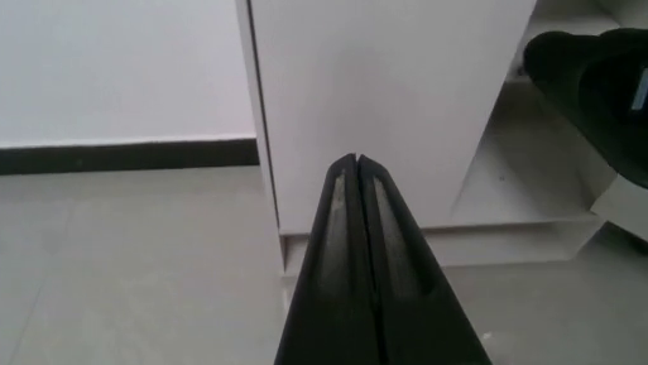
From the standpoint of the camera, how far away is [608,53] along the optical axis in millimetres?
331

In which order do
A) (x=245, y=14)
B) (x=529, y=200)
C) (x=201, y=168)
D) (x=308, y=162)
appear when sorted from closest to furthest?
1. (x=245, y=14)
2. (x=308, y=162)
3. (x=529, y=200)
4. (x=201, y=168)

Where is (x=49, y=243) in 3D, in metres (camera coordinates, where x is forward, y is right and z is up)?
(0.676, -0.455, -0.100)

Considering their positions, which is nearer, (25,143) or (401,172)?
(401,172)

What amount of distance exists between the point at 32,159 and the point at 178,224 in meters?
0.289

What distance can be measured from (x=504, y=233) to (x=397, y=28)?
47.0 centimetres

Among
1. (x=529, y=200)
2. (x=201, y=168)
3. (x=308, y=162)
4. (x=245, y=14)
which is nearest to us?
(x=245, y=14)

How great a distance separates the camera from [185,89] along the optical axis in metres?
0.655

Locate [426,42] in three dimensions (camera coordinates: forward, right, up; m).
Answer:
(0.353, 0.087, 0.120)

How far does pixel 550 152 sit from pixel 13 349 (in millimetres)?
845

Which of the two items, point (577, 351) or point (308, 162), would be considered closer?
point (308, 162)

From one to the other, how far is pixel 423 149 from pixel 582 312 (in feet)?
1.354

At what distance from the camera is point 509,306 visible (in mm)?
632

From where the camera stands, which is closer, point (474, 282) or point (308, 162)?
point (308, 162)

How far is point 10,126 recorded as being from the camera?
2.233 feet

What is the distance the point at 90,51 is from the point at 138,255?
0.320m

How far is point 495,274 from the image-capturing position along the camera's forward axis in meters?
0.666

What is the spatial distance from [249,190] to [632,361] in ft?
2.117

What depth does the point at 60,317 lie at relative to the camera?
0.607m

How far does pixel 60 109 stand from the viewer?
664 mm

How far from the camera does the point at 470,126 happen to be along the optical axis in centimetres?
43.2

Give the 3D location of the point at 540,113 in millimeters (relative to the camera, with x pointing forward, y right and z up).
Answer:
(683, 357, 115)

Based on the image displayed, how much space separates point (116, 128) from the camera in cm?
69.8
